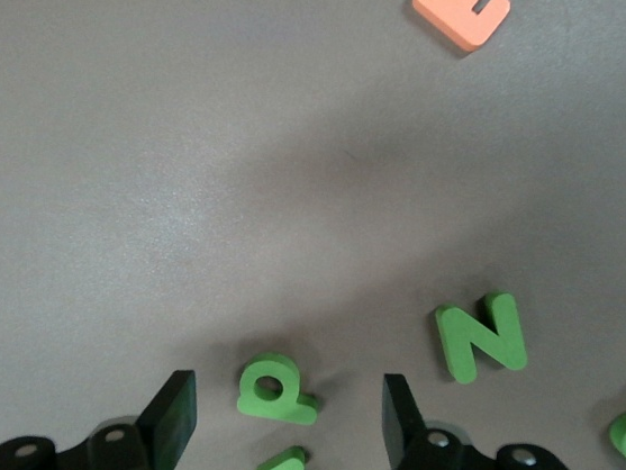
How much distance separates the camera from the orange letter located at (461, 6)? 15.7cm.
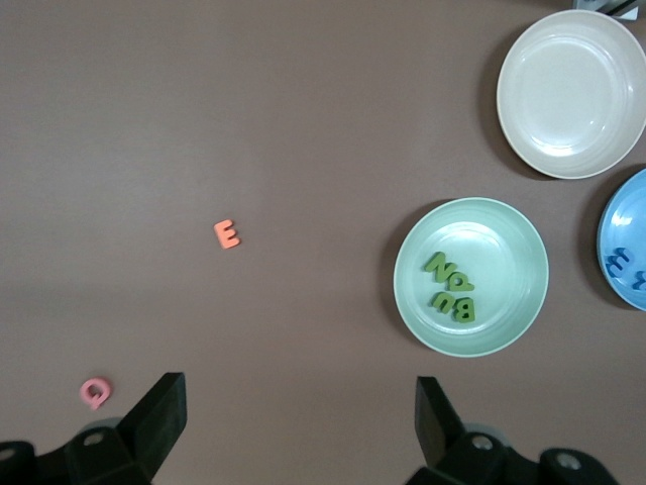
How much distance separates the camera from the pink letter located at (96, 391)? 47.5cm.
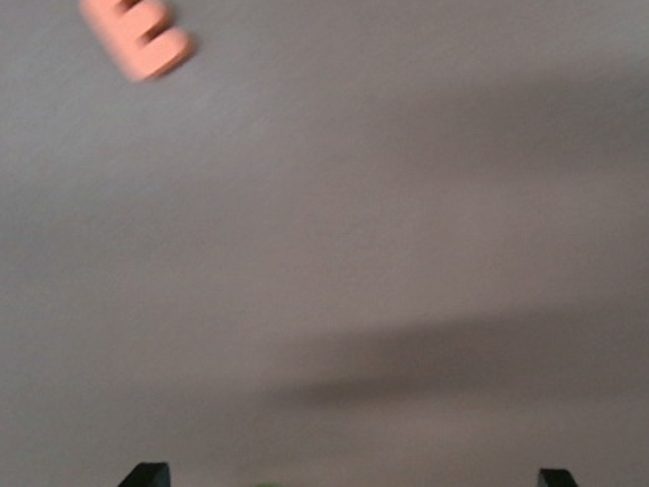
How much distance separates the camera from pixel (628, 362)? 21.9cm.
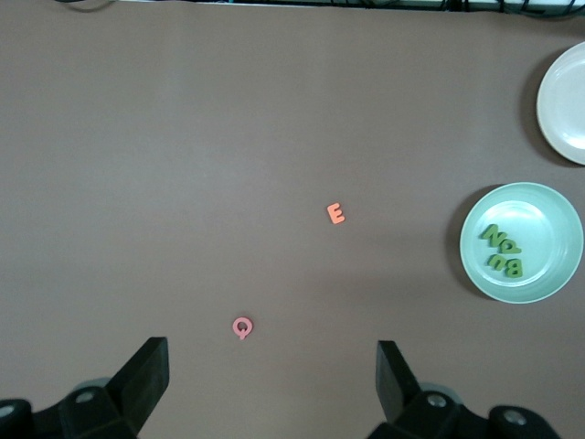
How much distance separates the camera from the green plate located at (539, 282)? 58.7cm.
